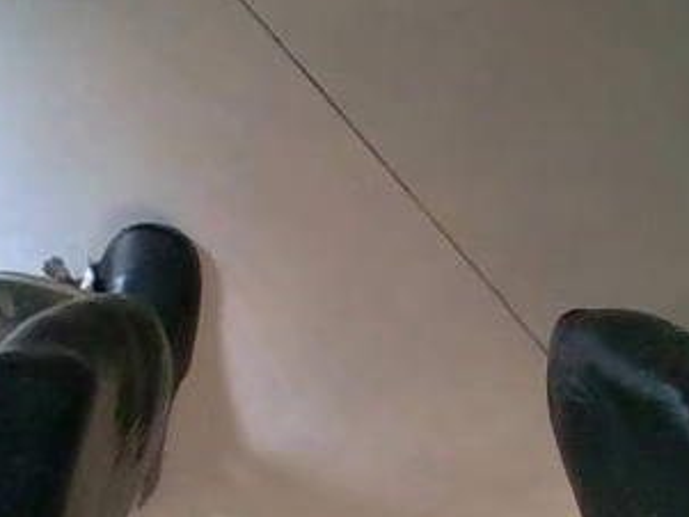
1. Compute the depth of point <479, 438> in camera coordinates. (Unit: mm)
Approximately 638 mm
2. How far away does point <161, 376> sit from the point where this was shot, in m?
Approximately 0.098 m
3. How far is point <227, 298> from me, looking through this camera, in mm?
Approximately 616 mm
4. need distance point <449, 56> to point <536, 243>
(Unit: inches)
Approximately 5.4 in
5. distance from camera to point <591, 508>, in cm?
Approximately 9.3 cm
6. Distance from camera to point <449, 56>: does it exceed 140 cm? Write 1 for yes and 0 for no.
0
